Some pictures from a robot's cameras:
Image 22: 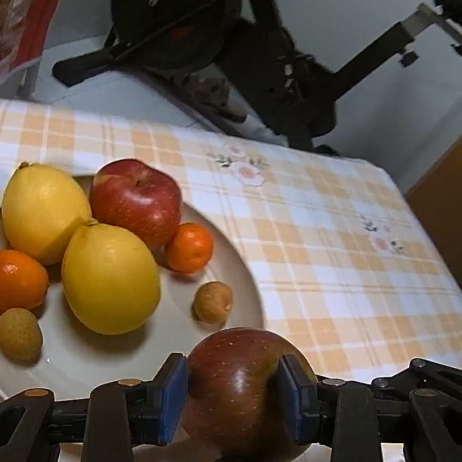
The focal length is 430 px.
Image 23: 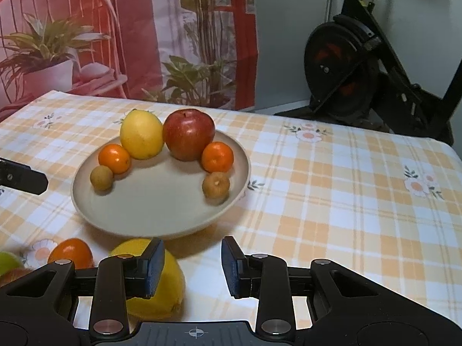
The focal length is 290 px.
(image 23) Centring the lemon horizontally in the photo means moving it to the right.
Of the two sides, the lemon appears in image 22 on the left.
